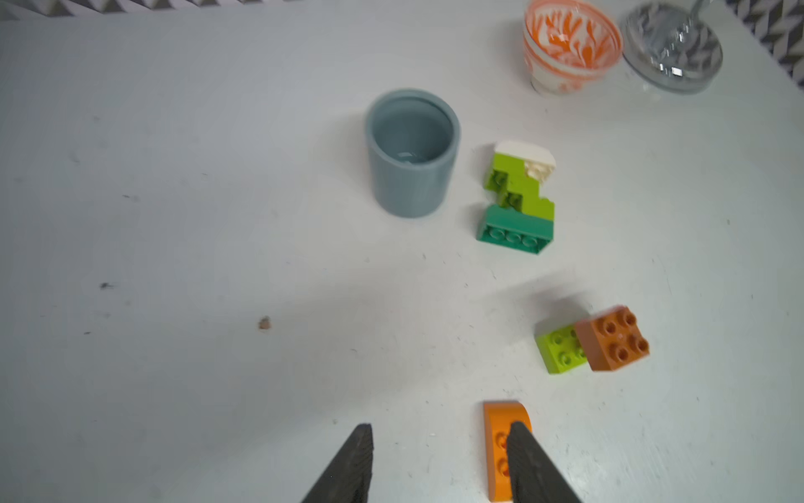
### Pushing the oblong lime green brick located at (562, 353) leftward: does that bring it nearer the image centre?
Yes.

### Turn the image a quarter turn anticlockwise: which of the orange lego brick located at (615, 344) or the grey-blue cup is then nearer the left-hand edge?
The grey-blue cup.

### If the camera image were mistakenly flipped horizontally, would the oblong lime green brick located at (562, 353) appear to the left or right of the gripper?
Left.

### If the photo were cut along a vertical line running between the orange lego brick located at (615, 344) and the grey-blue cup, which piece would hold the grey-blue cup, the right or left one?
Left.

